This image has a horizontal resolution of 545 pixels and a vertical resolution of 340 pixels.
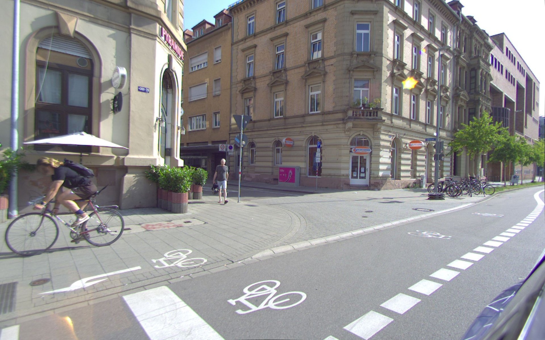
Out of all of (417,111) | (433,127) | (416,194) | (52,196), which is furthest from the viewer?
(433,127)

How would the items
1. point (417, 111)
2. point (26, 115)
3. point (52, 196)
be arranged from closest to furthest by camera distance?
1. point (52, 196)
2. point (26, 115)
3. point (417, 111)

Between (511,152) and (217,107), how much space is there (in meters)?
30.2

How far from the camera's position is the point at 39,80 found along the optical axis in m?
7.95

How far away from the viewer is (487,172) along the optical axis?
35267 mm

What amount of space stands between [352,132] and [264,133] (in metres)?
7.75

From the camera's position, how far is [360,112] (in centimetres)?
1970

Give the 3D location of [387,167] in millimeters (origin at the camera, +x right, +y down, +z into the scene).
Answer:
(8327, 20, 19790)

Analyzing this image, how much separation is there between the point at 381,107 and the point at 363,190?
5.36 meters

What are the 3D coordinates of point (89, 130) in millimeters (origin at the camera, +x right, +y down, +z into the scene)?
(-5479, -1070, 8629)

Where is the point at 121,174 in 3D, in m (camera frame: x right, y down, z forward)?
(-4.76, 0.25, 9.08)

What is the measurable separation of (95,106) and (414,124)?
71.2 ft

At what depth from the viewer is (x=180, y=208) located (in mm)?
8530

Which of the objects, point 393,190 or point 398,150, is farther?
point 398,150

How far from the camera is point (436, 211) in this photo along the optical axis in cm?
1019

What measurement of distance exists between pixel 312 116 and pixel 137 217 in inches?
618

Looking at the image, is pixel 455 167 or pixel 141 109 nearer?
pixel 141 109

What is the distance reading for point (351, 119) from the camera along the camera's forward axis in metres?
18.3

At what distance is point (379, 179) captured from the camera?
19161 millimetres

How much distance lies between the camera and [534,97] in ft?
188

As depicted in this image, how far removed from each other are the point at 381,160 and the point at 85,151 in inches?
677

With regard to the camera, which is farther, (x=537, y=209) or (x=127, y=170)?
(x=537, y=209)

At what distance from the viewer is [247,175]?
25316 mm
